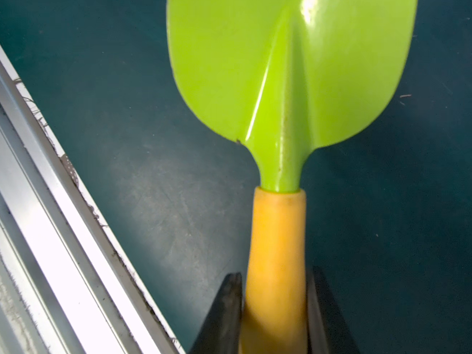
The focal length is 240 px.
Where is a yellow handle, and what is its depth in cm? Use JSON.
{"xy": [272, 349], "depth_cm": 7.0}
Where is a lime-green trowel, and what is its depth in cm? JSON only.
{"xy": [291, 25], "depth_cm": 8.1}
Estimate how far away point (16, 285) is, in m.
0.162
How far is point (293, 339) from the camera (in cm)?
7.2
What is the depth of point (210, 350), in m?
0.060
